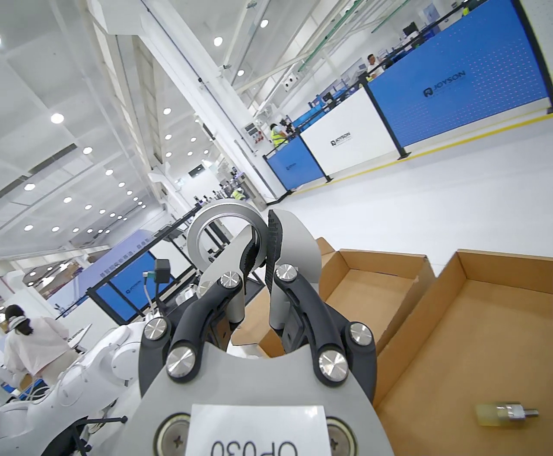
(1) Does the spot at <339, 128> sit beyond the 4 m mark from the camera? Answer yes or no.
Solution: No.
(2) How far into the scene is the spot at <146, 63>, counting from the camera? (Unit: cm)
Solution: 383.1
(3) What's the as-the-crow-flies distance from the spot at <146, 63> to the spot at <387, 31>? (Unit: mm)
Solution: 4354
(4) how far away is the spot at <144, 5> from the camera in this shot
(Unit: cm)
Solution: 280.9
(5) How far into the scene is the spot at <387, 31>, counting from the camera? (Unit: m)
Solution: 3.063
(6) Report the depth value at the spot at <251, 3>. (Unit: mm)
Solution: 3624
